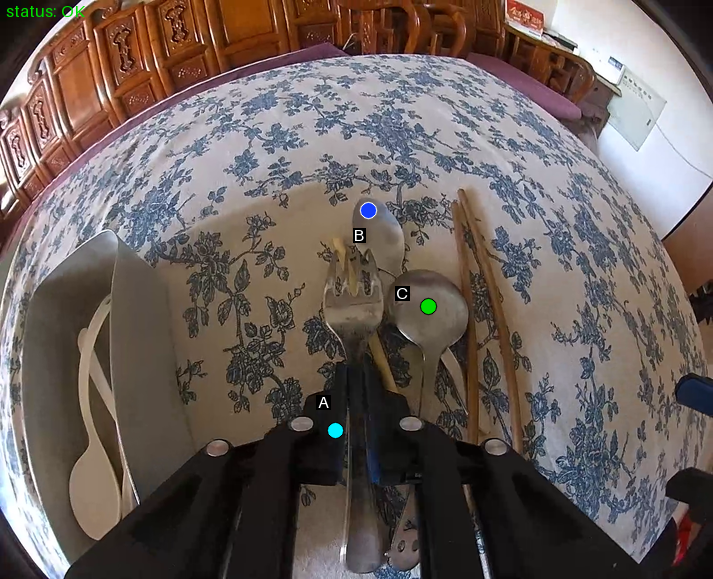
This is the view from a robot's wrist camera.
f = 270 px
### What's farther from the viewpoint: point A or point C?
point C

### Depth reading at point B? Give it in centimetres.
15.6

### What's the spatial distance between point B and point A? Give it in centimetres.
12.3

